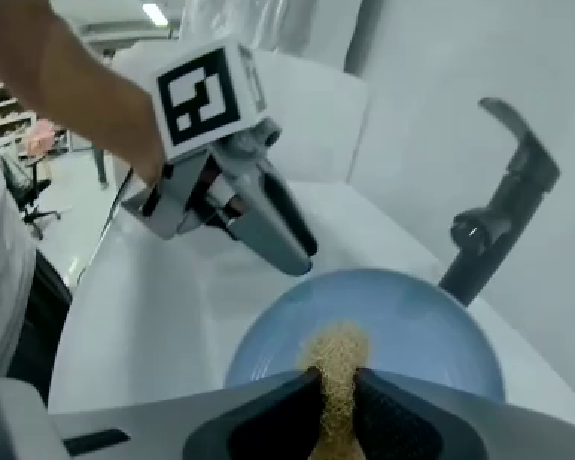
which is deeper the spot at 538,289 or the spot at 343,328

the spot at 538,289

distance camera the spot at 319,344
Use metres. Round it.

It's 0.11 m away.

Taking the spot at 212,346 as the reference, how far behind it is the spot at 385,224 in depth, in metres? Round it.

0.09 m, approximately.

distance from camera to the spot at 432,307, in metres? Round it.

About 0.17 m.

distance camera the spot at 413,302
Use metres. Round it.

Roughly 0.18 m.

